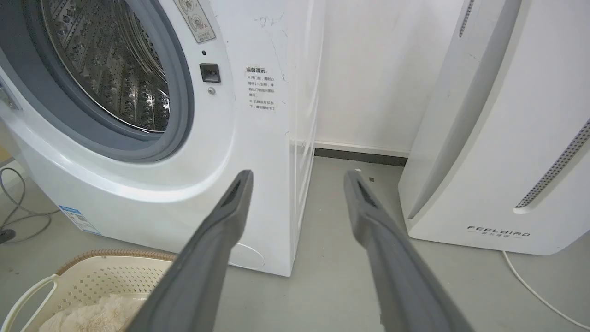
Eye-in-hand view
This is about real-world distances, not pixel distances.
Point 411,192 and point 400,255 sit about 64 cm from each other.
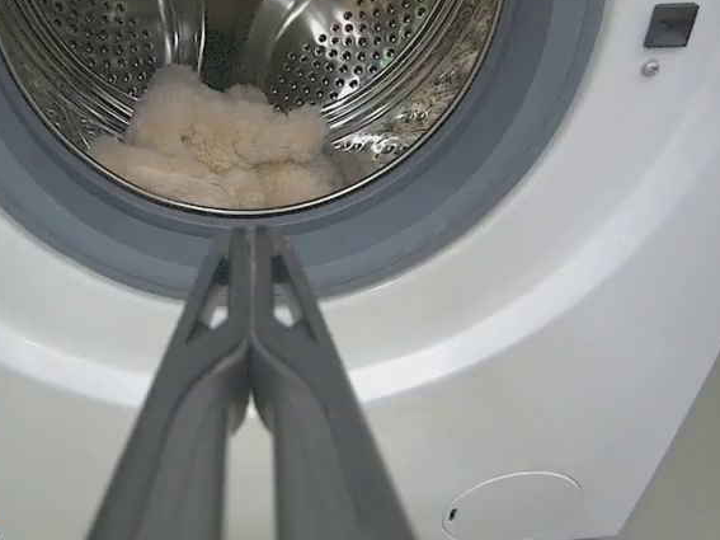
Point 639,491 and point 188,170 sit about 45 cm from each other.
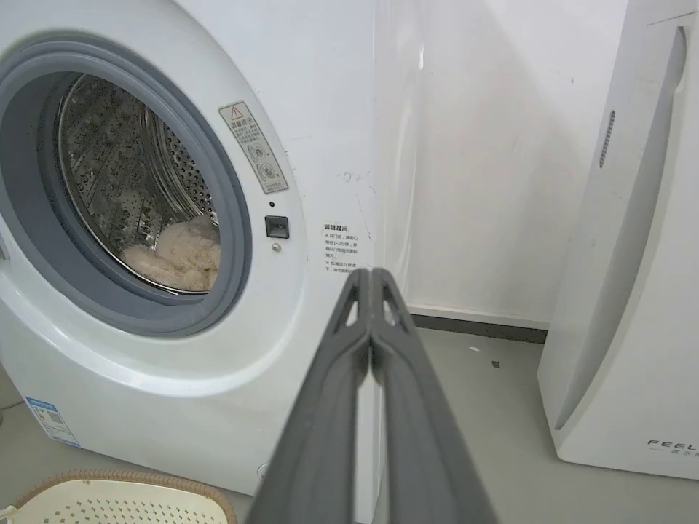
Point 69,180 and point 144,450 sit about 43 cm from each other.
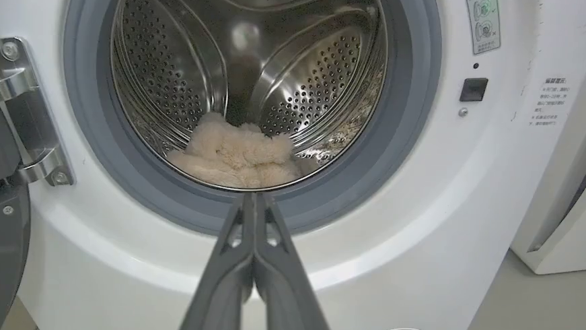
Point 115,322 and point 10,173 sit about 25 cm from each other.
